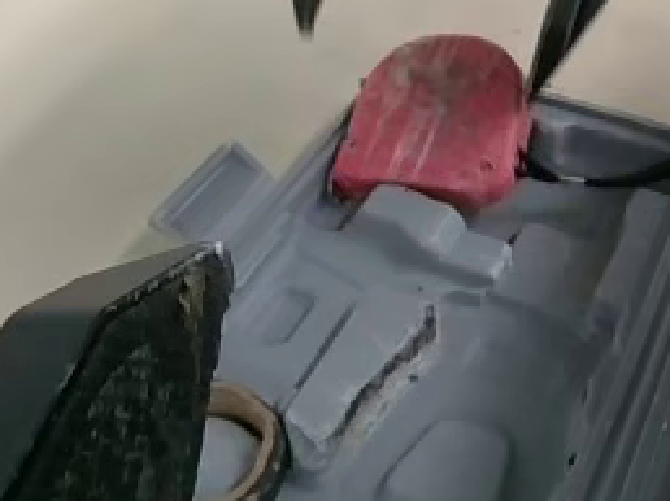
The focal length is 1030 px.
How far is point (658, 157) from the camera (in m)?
0.335
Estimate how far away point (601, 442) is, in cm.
24.1
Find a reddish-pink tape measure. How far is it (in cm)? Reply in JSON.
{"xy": [427, 112], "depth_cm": 33.2}
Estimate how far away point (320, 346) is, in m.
0.277
